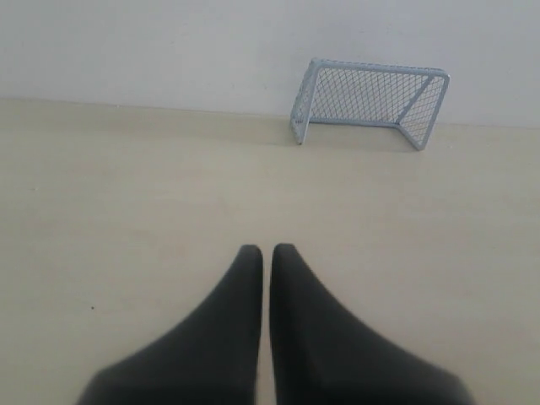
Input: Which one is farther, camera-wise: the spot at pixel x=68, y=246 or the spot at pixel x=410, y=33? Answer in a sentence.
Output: Of the spot at pixel x=68, y=246 and the spot at pixel x=410, y=33, the one with the larger depth is the spot at pixel x=410, y=33.
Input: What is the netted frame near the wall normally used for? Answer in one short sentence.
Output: It is a goal that players try to get a ball or puck into.
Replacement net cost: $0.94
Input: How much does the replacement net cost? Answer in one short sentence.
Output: The replacement net costs $0.94.
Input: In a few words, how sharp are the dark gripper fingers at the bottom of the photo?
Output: Blurry and out of focus
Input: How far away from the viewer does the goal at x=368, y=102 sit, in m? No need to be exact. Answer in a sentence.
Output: Seen from the camera, the goal at x=368, y=102 lies at a depth of 0.71 metres.
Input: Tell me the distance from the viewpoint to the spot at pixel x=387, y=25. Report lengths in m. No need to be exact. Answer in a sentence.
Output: The distance from the camera to the spot at pixel x=387, y=25 is 0.66 metres.
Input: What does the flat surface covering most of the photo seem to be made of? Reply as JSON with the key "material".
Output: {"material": "wood"}
